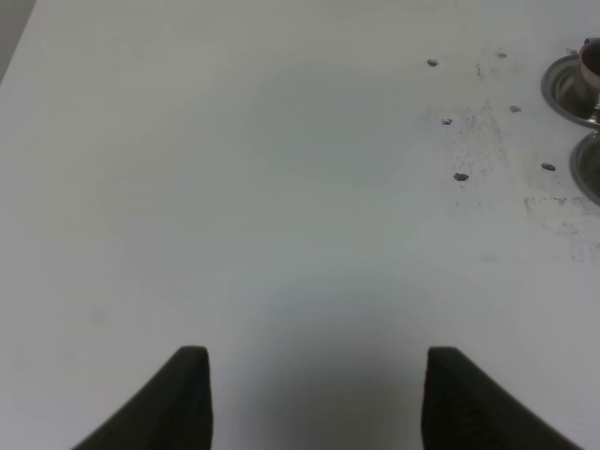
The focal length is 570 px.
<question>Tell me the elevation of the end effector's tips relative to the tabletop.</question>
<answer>Roughly 9.0 inches.</answer>
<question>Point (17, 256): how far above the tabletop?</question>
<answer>Roughly 0.0 inches.</answer>
